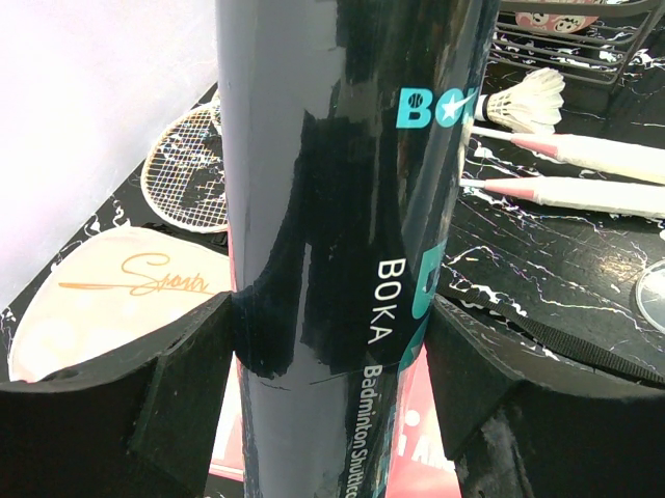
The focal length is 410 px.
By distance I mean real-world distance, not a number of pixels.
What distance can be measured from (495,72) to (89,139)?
1.753 feet

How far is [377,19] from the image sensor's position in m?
0.076

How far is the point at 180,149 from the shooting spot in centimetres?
58.2

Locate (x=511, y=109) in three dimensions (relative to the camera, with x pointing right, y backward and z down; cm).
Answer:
(17.5, -39.6, -14.1)

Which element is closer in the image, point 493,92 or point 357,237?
point 357,237

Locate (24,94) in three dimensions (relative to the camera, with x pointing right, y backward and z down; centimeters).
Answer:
(-36.8, -47.7, -18.8)

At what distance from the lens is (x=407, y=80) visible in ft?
0.269

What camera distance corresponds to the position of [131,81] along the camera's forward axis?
1.834 ft

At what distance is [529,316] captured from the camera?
1.107ft

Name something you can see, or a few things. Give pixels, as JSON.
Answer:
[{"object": "wire rack", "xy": [561, 47]}]

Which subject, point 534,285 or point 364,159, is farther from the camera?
point 534,285

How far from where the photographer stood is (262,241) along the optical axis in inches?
4.05

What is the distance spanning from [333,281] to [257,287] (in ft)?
0.075

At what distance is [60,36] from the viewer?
0.476 metres

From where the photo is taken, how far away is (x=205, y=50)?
617 mm

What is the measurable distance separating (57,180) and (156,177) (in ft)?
0.426

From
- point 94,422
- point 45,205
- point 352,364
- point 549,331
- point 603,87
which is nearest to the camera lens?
point 94,422

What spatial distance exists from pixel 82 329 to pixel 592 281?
21.09 inches
